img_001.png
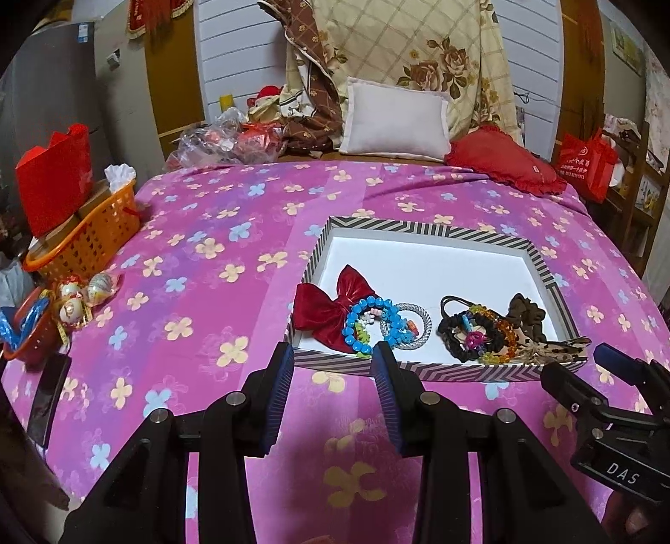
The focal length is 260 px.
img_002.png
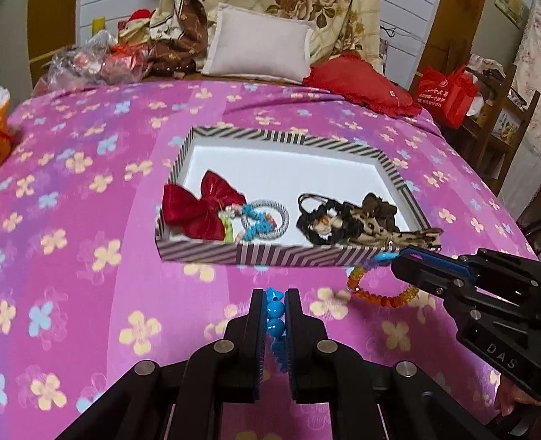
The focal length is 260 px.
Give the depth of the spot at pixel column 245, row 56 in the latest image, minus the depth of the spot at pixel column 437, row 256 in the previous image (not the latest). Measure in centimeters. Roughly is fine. 43
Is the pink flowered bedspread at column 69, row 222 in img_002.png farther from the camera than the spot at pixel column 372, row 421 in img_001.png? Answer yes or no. yes
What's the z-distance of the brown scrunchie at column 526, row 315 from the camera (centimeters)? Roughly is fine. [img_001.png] 24
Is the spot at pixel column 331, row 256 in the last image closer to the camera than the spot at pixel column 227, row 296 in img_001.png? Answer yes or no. yes
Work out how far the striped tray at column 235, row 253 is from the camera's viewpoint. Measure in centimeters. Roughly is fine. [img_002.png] 23
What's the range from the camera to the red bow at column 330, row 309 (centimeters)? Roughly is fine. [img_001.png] 26
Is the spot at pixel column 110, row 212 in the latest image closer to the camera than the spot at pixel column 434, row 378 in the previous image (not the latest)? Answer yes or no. no
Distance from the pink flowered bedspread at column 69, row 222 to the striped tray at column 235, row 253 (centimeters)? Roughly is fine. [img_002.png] 22
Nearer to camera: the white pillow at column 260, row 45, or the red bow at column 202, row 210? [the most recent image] red bow
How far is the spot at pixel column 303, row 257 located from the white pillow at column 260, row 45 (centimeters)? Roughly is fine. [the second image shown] 88
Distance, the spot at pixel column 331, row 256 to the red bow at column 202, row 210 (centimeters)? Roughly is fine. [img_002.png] 14
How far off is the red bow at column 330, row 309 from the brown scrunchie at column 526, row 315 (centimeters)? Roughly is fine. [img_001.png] 23
